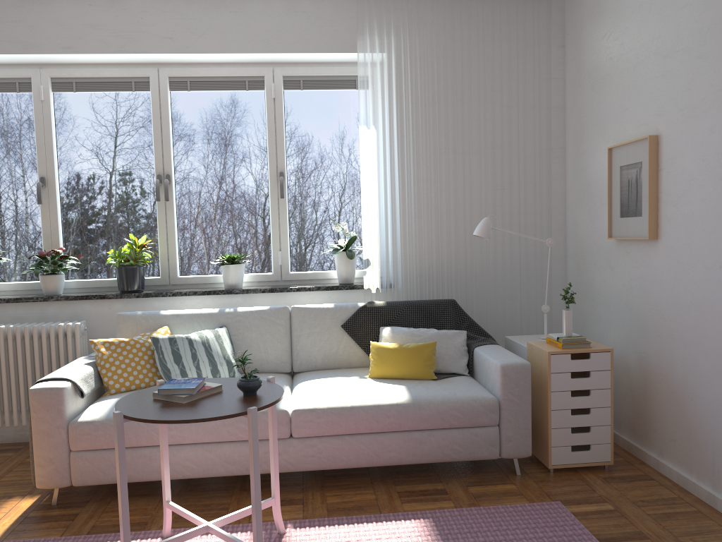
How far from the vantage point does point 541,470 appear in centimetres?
329

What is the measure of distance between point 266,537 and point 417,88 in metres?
2.82

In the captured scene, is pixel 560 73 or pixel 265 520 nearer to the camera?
pixel 265 520

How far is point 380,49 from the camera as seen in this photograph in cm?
402

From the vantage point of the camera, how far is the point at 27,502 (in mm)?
3086

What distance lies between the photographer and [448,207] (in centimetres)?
414

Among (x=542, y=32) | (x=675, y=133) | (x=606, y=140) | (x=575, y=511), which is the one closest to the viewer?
(x=575, y=511)

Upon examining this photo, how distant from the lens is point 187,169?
14.0 feet

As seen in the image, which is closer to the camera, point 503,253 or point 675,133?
point 675,133

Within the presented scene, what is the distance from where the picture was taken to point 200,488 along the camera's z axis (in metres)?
3.19

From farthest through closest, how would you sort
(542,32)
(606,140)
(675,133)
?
(542,32) → (606,140) → (675,133)

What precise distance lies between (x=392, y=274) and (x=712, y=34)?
7.14ft

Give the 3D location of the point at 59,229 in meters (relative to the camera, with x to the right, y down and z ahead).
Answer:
(-2.02, -0.35, 4.19)

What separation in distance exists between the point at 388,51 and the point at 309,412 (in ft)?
7.75

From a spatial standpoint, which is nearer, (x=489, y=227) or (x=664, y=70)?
(x=664, y=70)

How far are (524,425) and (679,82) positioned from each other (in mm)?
1815

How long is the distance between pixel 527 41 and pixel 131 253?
9.55 feet

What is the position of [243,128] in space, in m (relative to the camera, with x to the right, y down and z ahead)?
(-0.81, -1.05, 4.29)

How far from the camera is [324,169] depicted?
4357mm

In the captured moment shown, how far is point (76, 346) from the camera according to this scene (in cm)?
382

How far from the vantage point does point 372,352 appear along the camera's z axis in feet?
11.5

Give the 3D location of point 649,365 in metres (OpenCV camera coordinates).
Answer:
(1.53, 0.45, 3.32)

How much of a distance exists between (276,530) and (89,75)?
3169 millimetres
